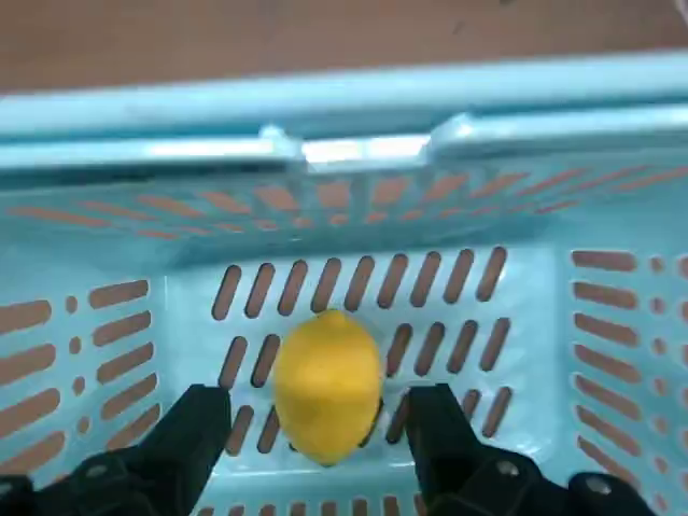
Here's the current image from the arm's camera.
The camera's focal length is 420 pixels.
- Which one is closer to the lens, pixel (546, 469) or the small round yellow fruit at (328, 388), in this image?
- The small round yellow fruit at (328, 388)
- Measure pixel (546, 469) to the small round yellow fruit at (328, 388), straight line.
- About 0.168 m
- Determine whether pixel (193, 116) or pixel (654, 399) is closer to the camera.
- Pixel (193, 116)
